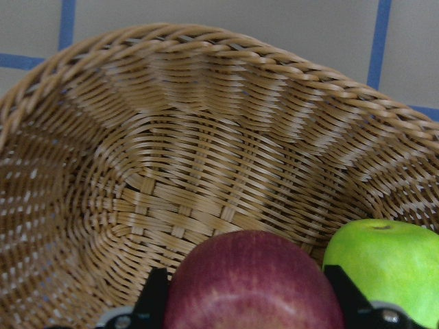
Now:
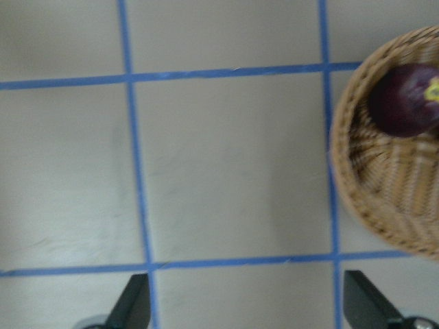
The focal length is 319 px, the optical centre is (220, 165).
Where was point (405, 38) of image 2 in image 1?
[115, 34]
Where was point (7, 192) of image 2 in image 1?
out of view
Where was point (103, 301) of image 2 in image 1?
out of view
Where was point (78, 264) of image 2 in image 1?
out of view
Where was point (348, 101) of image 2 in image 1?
out of view
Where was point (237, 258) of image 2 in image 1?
out of view
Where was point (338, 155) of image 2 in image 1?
out of view
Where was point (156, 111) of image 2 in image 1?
out of view
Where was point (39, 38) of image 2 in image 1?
out of view
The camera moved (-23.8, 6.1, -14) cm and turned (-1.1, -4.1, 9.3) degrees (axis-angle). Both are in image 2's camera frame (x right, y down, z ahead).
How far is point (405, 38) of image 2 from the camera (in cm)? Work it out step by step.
In image 1: (115, 34)
Lens distortion: small
Corrected for the turn = (115, 34) rotated by (1.1, 4.1, -9.3) degrees = (119, 47)
Parallax in x = 119 − 405 = -286 px
Pixels from centre = 119 − 220 = -101 px
Depth = (focal length × move right − pixels from centre × move ahead) ÷ parallax = (319 × (-23.8) − (-101) × (-14)) ÷ (-286) = (-7592.2 − 1414) ÷ (-286) = -9006.2 ÷ (-286) = 31.5 cm
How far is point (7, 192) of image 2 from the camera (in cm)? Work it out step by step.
In image 1: out of view, so can't triangulate
Estimated depth ≈ 39.5 cm
